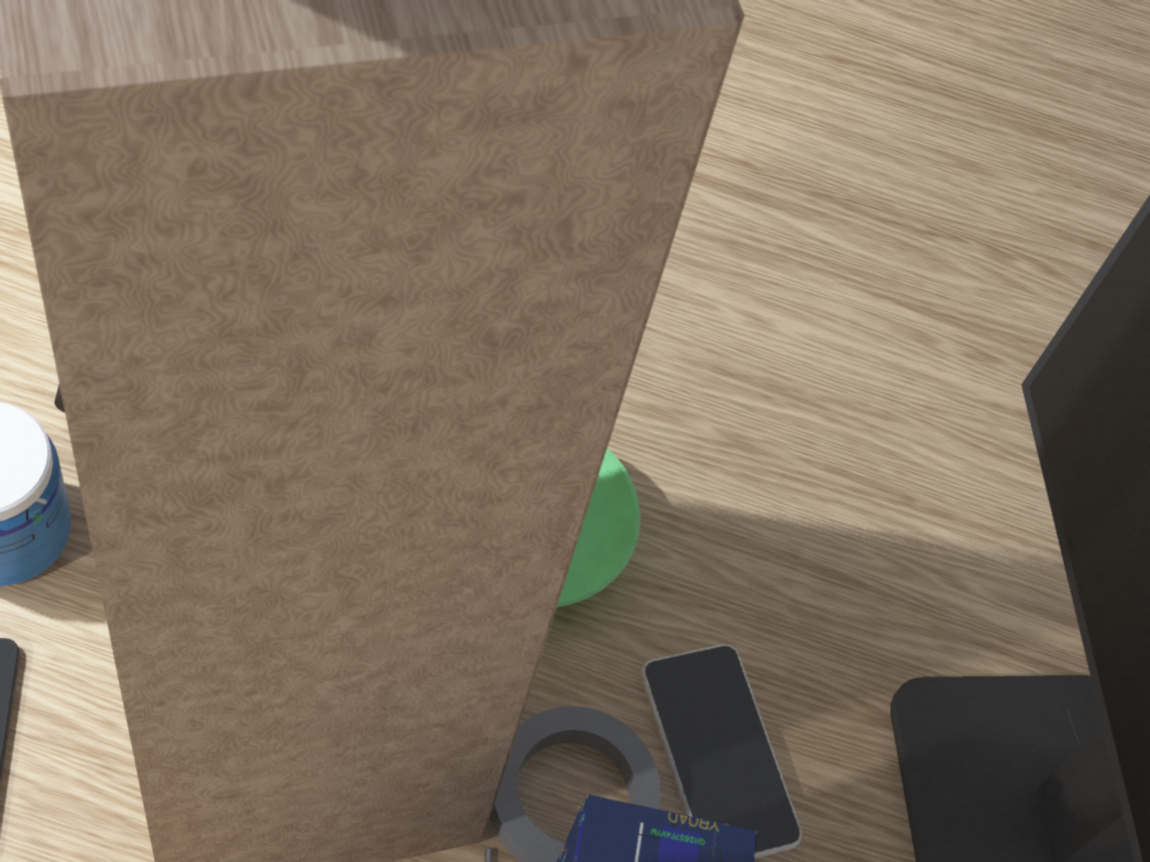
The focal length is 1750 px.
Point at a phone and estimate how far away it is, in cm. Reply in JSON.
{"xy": [720, 745], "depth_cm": 116.1}
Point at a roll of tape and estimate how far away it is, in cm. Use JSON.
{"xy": [568, 731], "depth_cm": 113.6}
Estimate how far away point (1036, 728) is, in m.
1.199
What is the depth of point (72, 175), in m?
0.470
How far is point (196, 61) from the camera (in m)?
0.453
